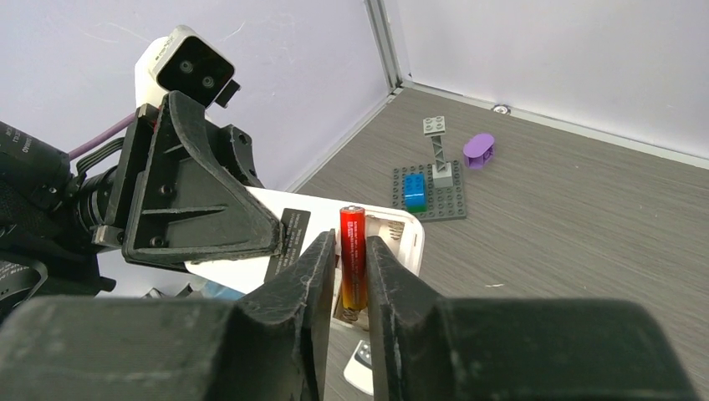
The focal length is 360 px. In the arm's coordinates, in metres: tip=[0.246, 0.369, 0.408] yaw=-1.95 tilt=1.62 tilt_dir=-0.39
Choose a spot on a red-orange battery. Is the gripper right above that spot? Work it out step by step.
Red-orange battery: at (353, 217)
Spot straight below the gripper: (349, 242)
Offset right in the picture: about 0.007 m
Offset up in the picture: about 0.003 m
Picture right, in the arm's axes = (cos(yaw), sin(yaw)) = (cos(-1.95), sin(-1.95)) = (-0.370, -0.929)
Picture up, in the arm's axes = (-sin(yaw), cos(yaw)) = (0.929, -0.370)
Move = offset right * picture right + offset up * picture up = 0.007 * (-0.370, -0.929) + 0.003 * (0.929, -0.370) = (0.000, -0.008) m
Target = tip + move = (0.246, 0.369) + (0.000, -0.008) = (0.246, 0.361) m
Distance to move = sqrt(0.000^2 + (-0.008)^2) = 0.008 m
Lined up (within 0.02 m)? 0.008 < 0.02, so yes
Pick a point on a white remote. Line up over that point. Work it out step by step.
White remote: at (358, 369)
Spot straight below the gripper: (349, 242)
Offset right in the picture: about -0.113 m, after correcting for the viewing angle (in raw pixels, the point is right of the landing spot)
Offset up in the picture: about 0.070 m, after correcting for the viewing angle (in raw pixels, the point is below the landing spot)
Picture right, in the arm's axes = (cos(yaw), sin(yaw)) = (cos(-1.95), sin(-1.95)) = (-0.370, -0.929)
Picture up, in the arm's axes = (-sin(yaw), cos(yaw)) = (0.929, -0.370)
Move = offset right * picture right + offset up * picture up = -0.113 * (-0.370, -0.929) + 0.070 * (0.929, -0.370) = (0.107, 0.079) m
Target = tip + move = (0.246, 0.369) + (0.107, 0.079) = (0.353, 0.448) m
Distance to move = sqrt(0.107^2 + 0.079^2) = 0.133 m
Lined up before the move (within 0.02 m)? 0.133 >= 0.02, so no
